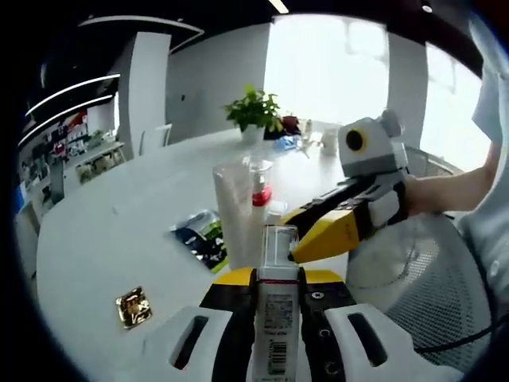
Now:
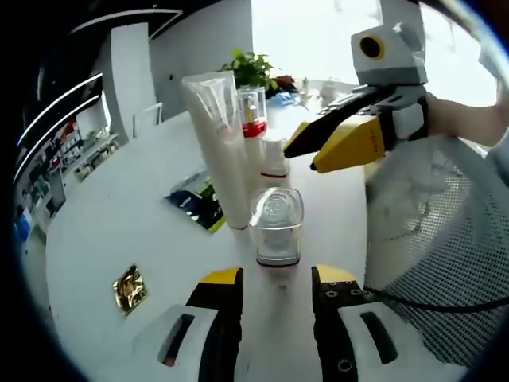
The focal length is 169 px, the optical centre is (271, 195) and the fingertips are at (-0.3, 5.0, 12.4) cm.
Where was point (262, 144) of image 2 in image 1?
[265, 213]
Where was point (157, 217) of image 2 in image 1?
[163, 249]
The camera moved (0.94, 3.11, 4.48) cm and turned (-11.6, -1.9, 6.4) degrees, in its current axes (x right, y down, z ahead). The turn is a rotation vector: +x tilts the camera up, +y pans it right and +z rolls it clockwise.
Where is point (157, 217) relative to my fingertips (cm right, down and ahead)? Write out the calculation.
Same point in image 1: (163, 249)
Lens distortion: large, but it has little effect on this depth
With the camera's turn undone = (163, 249) rotated by (11.6, 1.9, -6.4) degrees = (180, 223)
Shift in x = 180 - 157 = 23 px
Pixels from centre = 180 - 271 = -91 px
Depth = (focal length * move right - pixels from centre * move ahead) / shift = (169 * 0.94 - (-91) * 4.48) / 23 = (158.86 - (-407.68)) / 23 = 566.54 / 23 = 24.6 cm
Right of the camera: about -19.9 cm
Down from the camera: about 3.8 cm
Offset = (right, down, depth) - fingertips = (-19.9, 3.8, 24.6) - (-0.3, 5.0, 12.4) = (-19.6, -1.2, 12.2) cm
Would closing now pinch that exact spot? no
